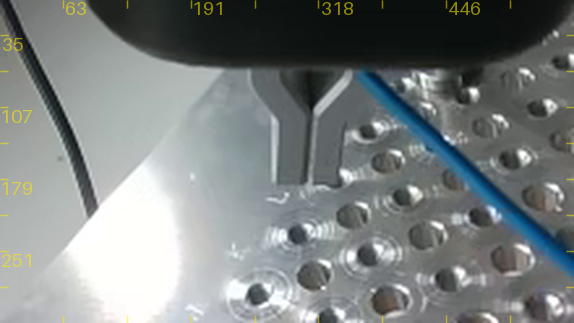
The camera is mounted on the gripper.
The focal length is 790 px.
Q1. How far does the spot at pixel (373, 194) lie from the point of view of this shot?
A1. 0.206 m

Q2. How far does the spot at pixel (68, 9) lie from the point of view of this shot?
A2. 1.724 m

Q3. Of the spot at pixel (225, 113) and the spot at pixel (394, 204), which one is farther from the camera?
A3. the spot at pixel (225, 113)

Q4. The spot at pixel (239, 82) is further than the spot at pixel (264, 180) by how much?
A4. 0.037 m

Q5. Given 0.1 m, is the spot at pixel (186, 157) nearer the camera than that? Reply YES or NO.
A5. NO

